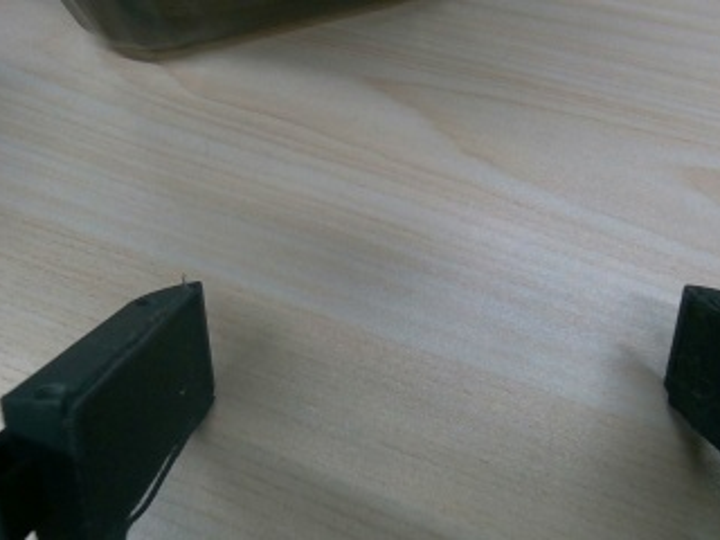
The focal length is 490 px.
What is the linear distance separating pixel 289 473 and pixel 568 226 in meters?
0.082

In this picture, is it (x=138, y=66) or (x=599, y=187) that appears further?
(x=138, y=66)

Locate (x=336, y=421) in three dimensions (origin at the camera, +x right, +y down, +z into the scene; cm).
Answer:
(-0.4, 3.0, 9.6)

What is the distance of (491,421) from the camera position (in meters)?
0.094

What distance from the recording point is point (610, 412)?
0.304 ft

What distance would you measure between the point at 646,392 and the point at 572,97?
0.267 ft

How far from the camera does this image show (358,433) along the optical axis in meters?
0.095

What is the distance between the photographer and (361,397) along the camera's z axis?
0.321 feet

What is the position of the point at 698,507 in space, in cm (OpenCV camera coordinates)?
(6.1, 4.3, 8.4)

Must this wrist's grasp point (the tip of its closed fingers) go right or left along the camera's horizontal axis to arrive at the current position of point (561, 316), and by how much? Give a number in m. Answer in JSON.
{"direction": "right", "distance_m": 0.027}

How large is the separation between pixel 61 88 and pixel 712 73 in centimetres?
18.6

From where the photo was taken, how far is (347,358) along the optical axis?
0.334 ft

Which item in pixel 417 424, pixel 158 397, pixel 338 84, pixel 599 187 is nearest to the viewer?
pixel 158 397

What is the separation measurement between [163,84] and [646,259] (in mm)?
136

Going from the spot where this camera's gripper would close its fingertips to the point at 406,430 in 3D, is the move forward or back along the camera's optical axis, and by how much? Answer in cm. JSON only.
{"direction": "back", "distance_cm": 1.7}

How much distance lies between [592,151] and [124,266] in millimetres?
118

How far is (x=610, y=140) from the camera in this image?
0.123 meters

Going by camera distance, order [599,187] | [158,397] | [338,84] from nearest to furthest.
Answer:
[158,397] < [599,187] < [338,84]

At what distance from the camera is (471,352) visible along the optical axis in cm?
10.0

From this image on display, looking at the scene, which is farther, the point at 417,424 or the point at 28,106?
the point at 28,106

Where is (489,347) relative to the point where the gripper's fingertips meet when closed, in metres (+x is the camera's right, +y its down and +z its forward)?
(0.011, 0.010, -0.011)

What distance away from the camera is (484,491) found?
88 mm

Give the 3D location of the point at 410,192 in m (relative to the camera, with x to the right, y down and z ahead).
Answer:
(0.013, -0.019, 0.120)

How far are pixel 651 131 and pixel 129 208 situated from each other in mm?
135

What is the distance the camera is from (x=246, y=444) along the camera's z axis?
0.313ft

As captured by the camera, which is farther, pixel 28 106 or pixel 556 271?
pixel 28 106

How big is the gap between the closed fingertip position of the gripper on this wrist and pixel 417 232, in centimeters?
1.6
